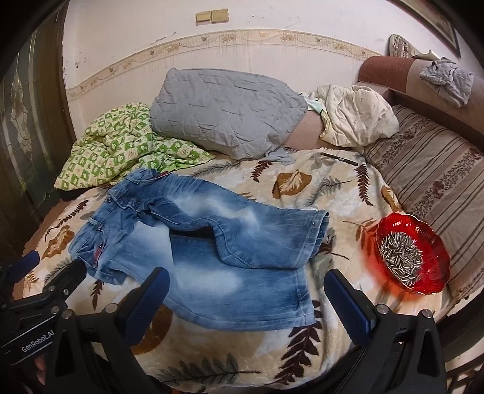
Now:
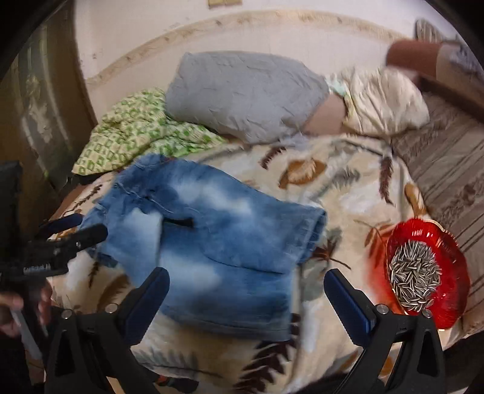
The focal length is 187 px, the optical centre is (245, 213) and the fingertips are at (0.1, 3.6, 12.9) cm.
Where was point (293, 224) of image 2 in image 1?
[299, 226]
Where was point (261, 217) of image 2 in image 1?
[266, 224]
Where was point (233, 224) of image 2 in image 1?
[243, 231]
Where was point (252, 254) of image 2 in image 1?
[267, 255]
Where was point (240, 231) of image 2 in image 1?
[250, 237]
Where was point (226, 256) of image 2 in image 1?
[243, 260]
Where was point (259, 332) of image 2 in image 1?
[289, 320]
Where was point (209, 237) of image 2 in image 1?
[225, 244]
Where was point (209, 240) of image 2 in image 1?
[225, 247]
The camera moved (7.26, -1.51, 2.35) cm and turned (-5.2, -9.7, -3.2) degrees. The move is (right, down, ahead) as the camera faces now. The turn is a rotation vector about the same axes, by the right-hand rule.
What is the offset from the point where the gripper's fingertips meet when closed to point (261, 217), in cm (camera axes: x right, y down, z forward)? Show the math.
Same point in image 1: (266, 224)
Lens distortion: small
Corrected for the turn = (266, 224) rotated by (5.2, 9.7, 3.2) degrees = (299, 209)
Parallax in x = 299 − 261 = 38 px
Pixels from centre = 299 − 245 = 54 px
Depth = (focal length × move right − pixels from centre × move ahead) ÷ parallax = (187 × 7.26 − 54 × 2.35) ÷ 38 = (1357.62 − 126.9) ÷ 38 = 1230.72 ÷ 38 = 32.4 cm
Right of the camera ≈ 2.9 cm
Down from the camera ≈ 0.6 cm
Offset = (right, down, depth) − fingertips = (2.9, 0.6, 32.4) − (0.1, 3.6, 12.9) = (2.8, -3.0, 19.5) cm
Between the fingers? no
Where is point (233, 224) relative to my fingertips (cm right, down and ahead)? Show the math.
Same point in image 1: (243, 231)
Lens distortion: small
Corrected for the turn = (243, 231) rotated by (5.2, 9.7, 3.2) degrees = (274, 215)
Parallax in x = 274 − 233 = 41 px
Pixels from centre = 274 − 245 = 29 px
Depth = (focal length × move right − pixels from centre × move ahead) ÷ parallax = (187 × 7.26 − 29 × 2.35) ÷ 41 = (1357.62 − 68.15) ÷ 41 = 1289.47 ÷ 41 = 31.5 cm
Right of the camera = (x − centre x) × depth ÷ focal length = (233 − 245) × 31.5 ÷ 187 = -2.0 cm
Down from the camera = (y − centre y) × depth ÷ focal length = (224 − 213) × 31.5 ÷ 187 = 1.9 cm
Offset = (right, down, depth) − fingertips = (-2.0, 1.9, 31.5) − (0.1, 3.6, 12.9) = (-2.1, -1.7, 18.6) cm
Between the fingers? no
